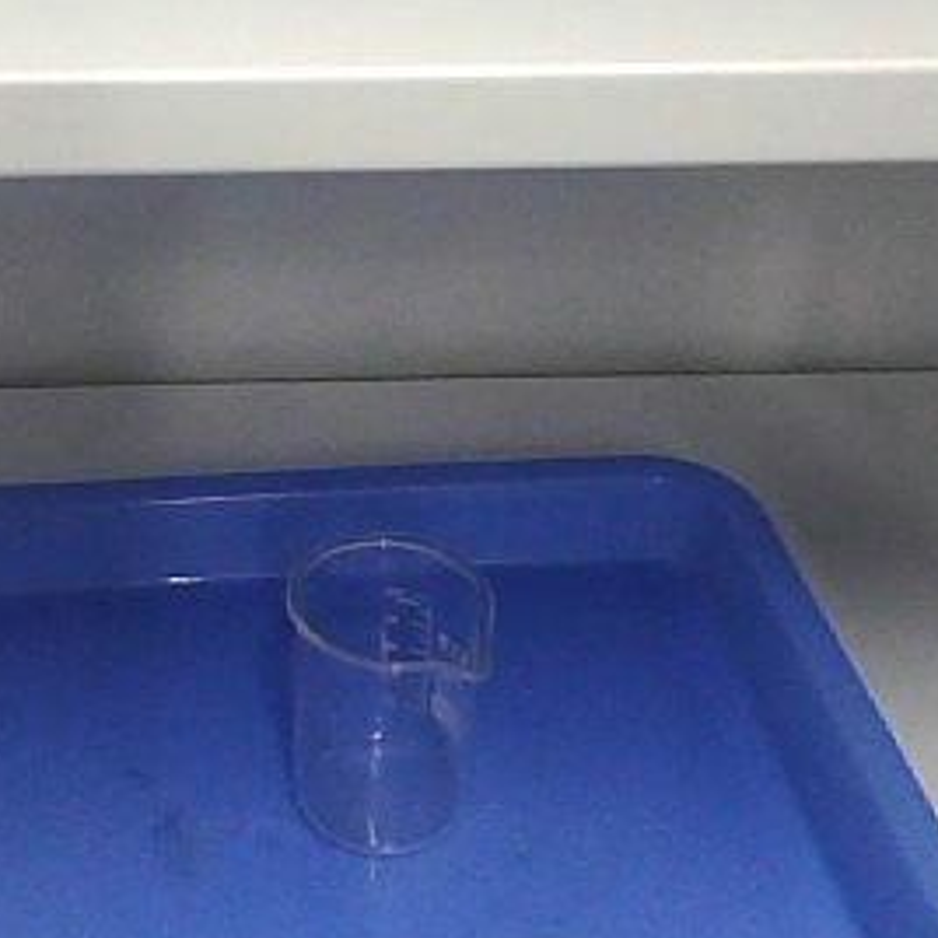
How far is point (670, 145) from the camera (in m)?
0.300
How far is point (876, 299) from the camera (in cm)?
74.1
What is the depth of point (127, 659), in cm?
57.0
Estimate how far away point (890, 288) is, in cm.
74.0
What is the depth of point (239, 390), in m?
0.731
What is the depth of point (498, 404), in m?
0.714
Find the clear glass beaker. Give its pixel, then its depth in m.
(379, 736), 0.528 m
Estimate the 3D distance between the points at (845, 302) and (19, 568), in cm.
37.1
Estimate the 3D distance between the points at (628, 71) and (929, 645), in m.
0.367
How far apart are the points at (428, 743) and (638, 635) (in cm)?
9.6
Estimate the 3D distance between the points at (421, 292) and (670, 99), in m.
0.435
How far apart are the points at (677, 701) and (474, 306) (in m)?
0.224
